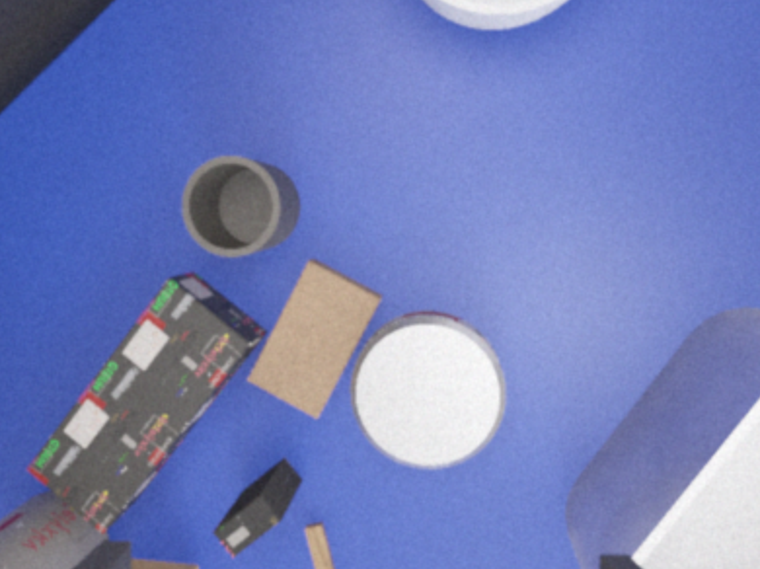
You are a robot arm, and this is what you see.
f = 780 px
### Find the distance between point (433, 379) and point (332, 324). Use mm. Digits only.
65

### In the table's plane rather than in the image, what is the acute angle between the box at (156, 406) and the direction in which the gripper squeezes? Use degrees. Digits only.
53

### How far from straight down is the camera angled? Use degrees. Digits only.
8

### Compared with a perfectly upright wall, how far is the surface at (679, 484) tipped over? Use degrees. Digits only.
1

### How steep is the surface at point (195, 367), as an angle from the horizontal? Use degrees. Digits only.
0

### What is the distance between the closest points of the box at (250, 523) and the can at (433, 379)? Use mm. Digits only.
55

